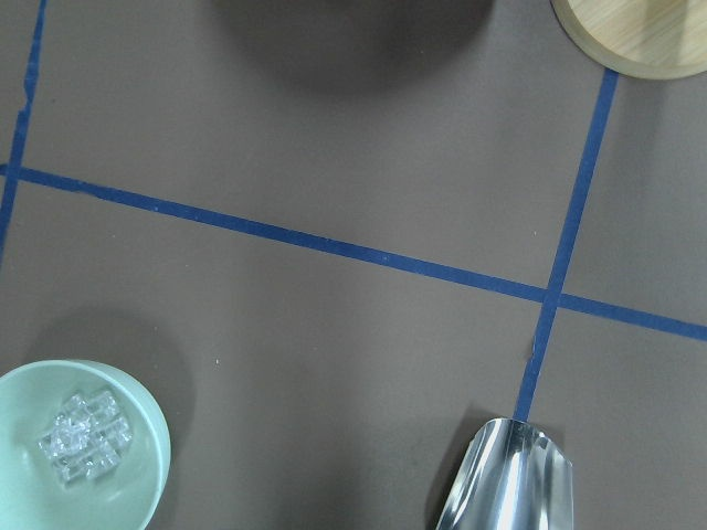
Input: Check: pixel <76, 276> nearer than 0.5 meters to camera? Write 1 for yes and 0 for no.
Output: 1
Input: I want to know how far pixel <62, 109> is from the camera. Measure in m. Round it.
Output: 0.37 meters
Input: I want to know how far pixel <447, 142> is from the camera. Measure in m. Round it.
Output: 0.35 meters
